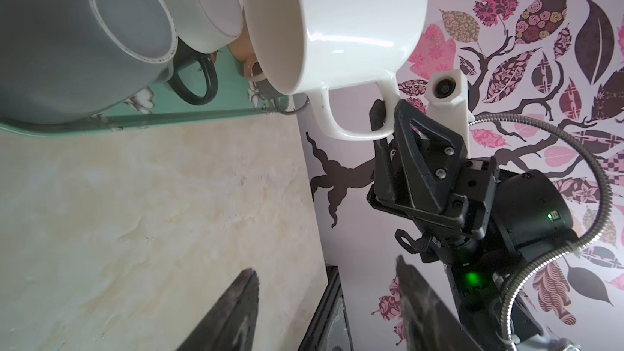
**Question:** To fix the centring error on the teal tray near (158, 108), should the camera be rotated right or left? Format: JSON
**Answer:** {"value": "left"}

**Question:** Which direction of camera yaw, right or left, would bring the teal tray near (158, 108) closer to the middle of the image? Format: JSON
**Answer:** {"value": "left"}

